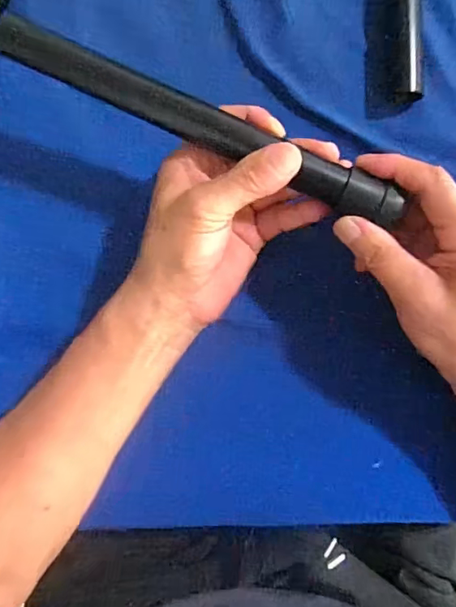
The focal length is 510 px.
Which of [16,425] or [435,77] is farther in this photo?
[435,77]

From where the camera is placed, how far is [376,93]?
35.1 cm

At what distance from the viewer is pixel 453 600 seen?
1.504 feet

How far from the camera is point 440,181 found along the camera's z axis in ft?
0.879

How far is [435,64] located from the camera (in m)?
0.344

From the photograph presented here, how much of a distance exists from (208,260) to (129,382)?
0.089 meters

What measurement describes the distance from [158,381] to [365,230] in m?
0.159

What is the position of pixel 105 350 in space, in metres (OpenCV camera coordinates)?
(-0.070, 0.026, 0.306)

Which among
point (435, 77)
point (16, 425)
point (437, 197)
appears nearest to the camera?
point (437, 197)

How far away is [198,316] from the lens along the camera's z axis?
1.044ft

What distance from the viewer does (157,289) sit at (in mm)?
297

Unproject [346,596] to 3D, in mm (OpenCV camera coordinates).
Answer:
(93, 224, 411)

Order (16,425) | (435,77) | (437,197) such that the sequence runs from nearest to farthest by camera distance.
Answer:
1. (437,197)
2. (16,425)
3. (435,77)

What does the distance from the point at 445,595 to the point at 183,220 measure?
40.1 cm

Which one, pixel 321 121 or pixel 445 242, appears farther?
pixel 321 121

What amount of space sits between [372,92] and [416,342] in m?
0.183

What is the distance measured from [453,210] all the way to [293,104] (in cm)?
15.0

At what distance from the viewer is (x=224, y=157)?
0.305 m

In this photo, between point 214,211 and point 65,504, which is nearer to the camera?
point 214,211

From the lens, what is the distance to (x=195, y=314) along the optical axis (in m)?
0.316

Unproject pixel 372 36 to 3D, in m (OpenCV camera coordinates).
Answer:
(0.104, -0.194, 0.350)

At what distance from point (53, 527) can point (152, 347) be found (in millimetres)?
124

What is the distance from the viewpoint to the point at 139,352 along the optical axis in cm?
31.1
